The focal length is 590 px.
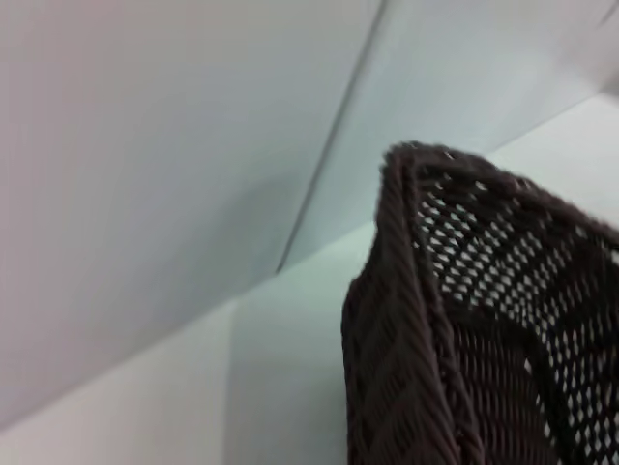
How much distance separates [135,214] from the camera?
0.834ft

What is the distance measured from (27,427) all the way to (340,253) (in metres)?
0.247

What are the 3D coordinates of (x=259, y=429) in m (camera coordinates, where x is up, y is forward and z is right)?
(-0.112, 0.342, -0.025)

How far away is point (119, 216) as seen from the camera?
24.8 centimetres

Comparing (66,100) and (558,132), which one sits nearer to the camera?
(66,100)

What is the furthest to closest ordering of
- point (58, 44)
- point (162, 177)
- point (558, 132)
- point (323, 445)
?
point (558, 132)
point (323, 445)
point (162, 177)
point (58, 44)

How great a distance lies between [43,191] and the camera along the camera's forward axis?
208 mm

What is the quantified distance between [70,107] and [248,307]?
231 millimetres

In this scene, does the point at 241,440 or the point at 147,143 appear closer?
the point at 147,143

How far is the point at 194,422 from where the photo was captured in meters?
0.334

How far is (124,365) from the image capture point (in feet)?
1.129

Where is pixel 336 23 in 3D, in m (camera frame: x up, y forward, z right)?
(0.093, 0.262, 0.015)

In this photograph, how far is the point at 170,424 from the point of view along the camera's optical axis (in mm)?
328

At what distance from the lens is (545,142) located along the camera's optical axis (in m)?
0.691

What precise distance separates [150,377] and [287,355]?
0.289 ft

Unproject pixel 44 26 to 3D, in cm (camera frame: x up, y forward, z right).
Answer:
(5.8, 16.5, -7.2)

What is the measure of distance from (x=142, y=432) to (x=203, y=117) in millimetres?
180

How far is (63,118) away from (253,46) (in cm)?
8.0

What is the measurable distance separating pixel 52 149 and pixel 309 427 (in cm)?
22.6

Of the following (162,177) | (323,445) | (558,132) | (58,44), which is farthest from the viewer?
(558,132)

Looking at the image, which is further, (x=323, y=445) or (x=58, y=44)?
(x=323, y=445)

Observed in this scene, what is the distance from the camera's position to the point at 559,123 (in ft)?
2.424

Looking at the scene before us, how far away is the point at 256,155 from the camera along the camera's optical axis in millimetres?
291
